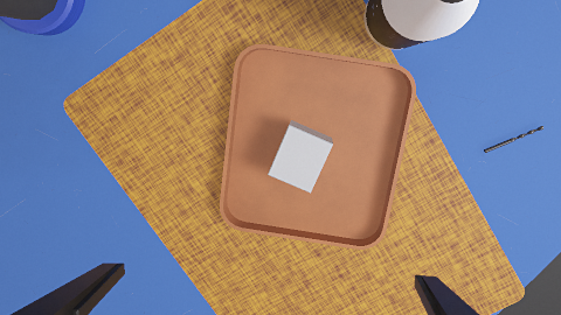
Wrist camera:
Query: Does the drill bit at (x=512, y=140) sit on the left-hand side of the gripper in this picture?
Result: no
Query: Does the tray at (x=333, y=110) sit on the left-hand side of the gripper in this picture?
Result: no
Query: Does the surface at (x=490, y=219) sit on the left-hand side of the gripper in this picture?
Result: no
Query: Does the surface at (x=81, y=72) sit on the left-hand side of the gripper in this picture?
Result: yes
